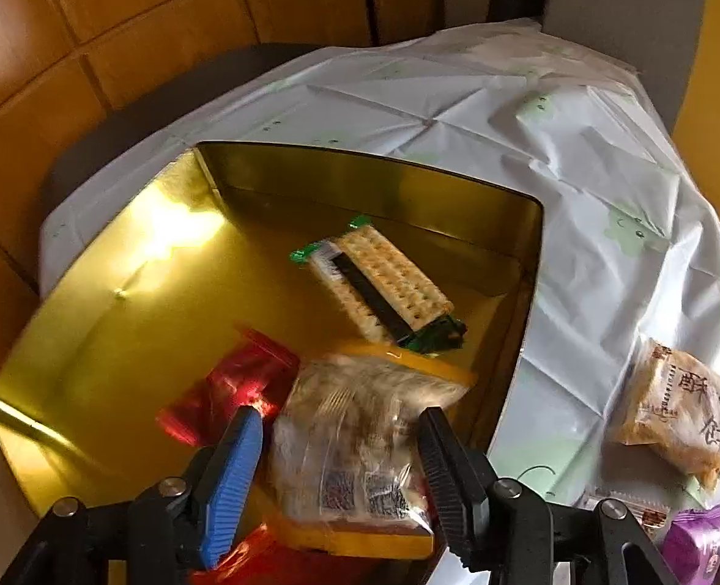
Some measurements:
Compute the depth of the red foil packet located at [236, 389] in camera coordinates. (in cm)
Close to 16.4 cm.
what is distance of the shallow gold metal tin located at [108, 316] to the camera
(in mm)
Its depth is about 244 mm.
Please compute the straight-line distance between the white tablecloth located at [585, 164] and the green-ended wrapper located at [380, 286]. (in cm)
Looks like 24.0 cm.
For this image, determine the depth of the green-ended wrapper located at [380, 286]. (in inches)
Close to 7.8 in.
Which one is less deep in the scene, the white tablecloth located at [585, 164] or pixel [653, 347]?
Pixel [653, 347] is nearer.
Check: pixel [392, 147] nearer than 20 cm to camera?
No
